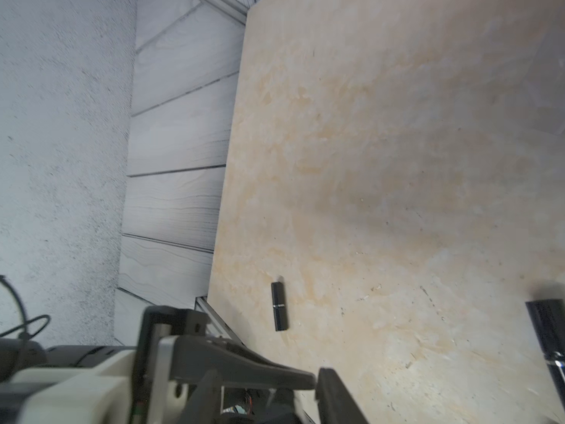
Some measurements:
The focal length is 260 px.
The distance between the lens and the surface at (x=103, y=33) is 51.6 cm.
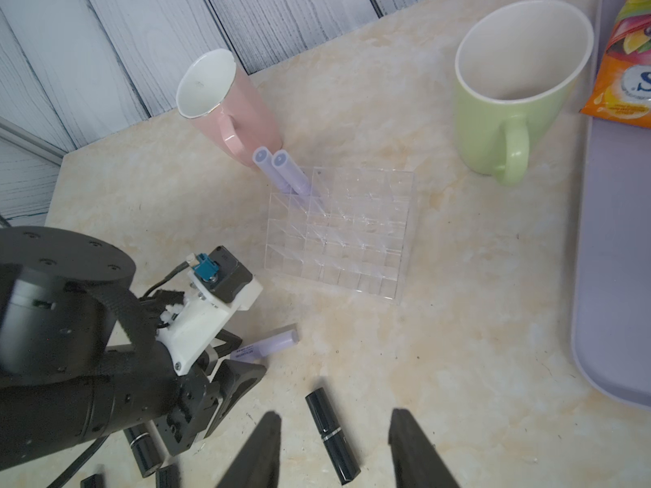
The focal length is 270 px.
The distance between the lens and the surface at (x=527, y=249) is 24.1 cm.
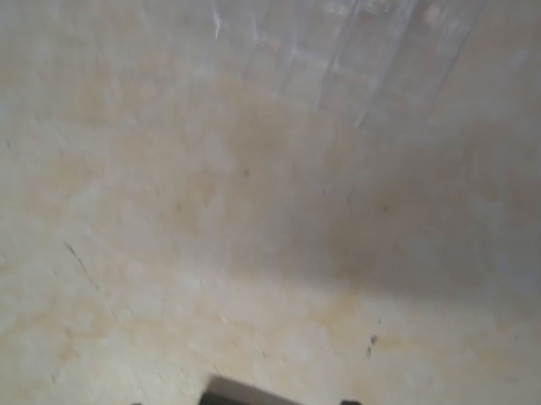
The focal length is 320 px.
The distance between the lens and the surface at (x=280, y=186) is 19.3 cm.
